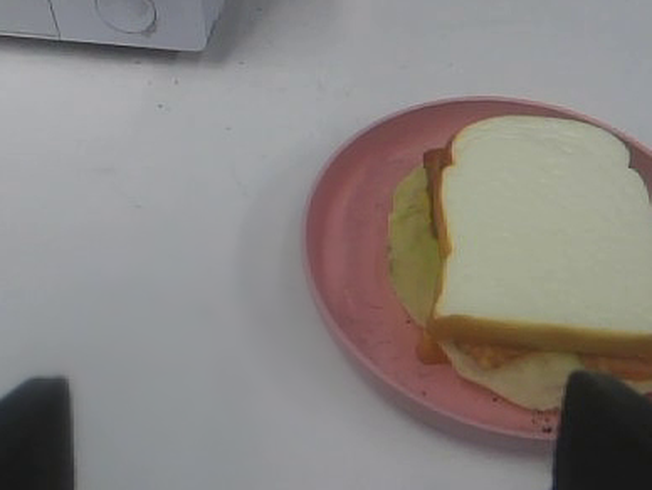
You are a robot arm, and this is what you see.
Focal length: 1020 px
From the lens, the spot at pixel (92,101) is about 49 cm away.
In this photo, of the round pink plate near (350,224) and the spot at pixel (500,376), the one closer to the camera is the spot at pixel (500,376).
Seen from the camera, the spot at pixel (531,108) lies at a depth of 46 cm.
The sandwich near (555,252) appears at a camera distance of 38 cm.
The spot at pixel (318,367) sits 40 cm from the camera.
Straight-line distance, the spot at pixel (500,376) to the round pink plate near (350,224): 10 cm.
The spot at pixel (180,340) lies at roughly 41 cm from the camera.
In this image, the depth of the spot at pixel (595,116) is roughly 50 cm.
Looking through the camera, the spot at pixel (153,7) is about 48 cm away.
